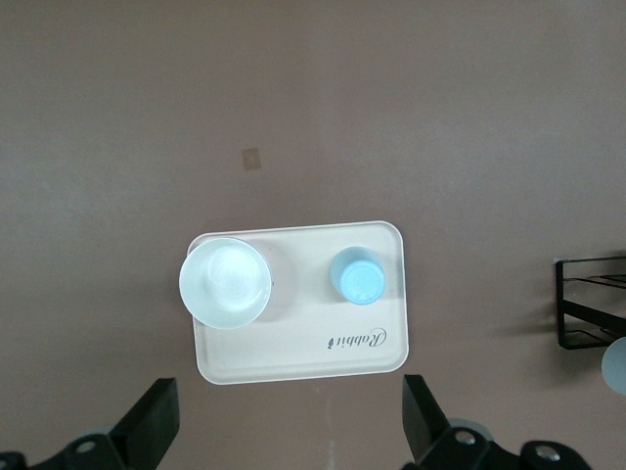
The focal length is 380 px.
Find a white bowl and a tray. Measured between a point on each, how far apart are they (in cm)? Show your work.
White bowl: pixel (224, 282), depth ~ 53.2 cm
Tray: pixel (293, 363), depth ~ 55.7 cm
Gap across the image ~ 15.6 cm
Depth gap = 55.7 - 53.2 = 2.5 cm
Total distance = sqrt(gap across the image**2 + depth gap**2) = sqrt(15.6**2 + 2.5**2) = 15.8 cm
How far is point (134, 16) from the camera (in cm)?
52.7
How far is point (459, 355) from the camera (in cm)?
56.3
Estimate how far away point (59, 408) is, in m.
0.56
